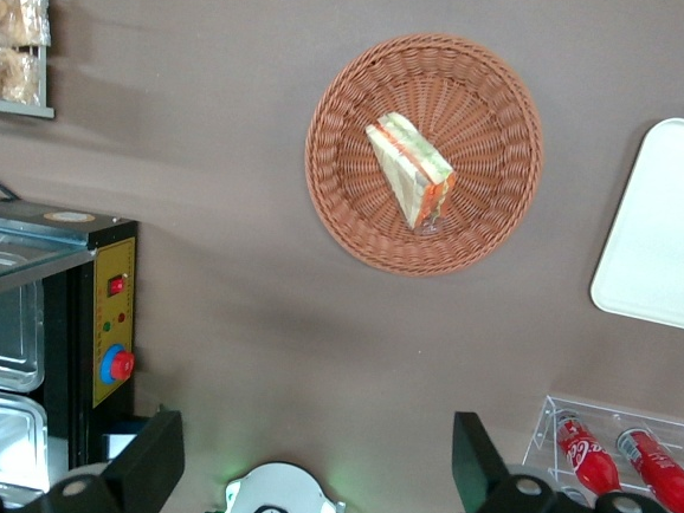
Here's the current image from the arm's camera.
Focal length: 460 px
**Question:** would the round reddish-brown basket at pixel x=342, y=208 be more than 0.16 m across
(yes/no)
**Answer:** Yes

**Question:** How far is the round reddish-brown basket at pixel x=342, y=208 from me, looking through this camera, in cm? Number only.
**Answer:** 62.2

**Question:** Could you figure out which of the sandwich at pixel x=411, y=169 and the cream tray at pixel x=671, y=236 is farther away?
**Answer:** cream tray

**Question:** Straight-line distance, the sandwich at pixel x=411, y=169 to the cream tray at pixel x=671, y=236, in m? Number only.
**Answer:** 0.380

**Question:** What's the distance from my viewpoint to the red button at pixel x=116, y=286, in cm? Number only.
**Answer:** 63.9

